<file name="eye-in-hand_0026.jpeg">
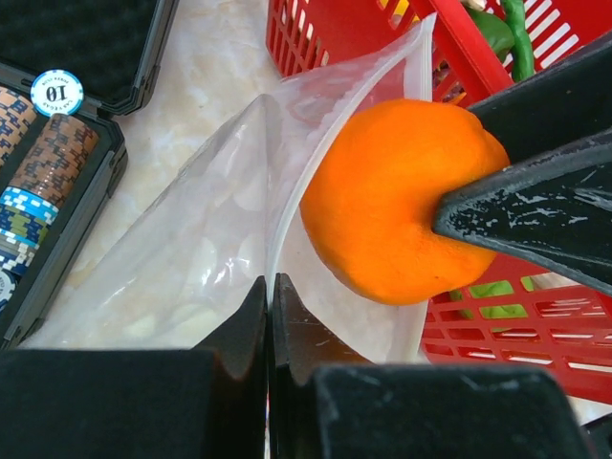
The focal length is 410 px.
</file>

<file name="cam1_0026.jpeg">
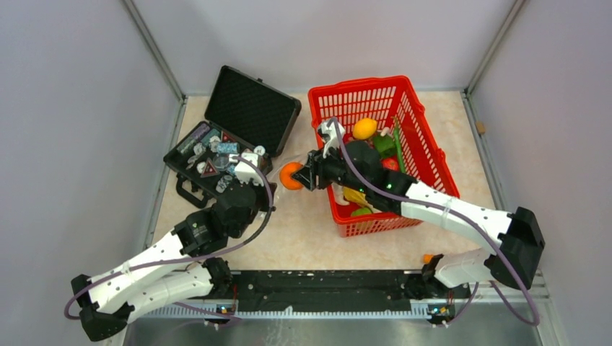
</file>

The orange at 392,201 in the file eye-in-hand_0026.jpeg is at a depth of 128 millimetres.
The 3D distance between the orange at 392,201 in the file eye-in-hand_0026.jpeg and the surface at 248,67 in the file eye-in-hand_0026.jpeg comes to 371 millimetres.
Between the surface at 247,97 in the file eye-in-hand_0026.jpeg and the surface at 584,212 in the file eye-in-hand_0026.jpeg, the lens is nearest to the surface at 584,212 in the file eye-in-hand_0026.jpeg.
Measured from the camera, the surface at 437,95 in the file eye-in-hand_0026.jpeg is 233 millimetres away.
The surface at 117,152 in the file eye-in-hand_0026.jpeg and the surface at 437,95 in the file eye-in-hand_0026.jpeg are 243 millimetres apart.
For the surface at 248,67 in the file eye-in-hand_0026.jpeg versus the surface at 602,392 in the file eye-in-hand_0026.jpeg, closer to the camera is the surface at 602,392 in the file eye-in-hand_0026.jpeg.
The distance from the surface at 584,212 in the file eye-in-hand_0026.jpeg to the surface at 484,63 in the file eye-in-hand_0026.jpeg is 114 millimetres.
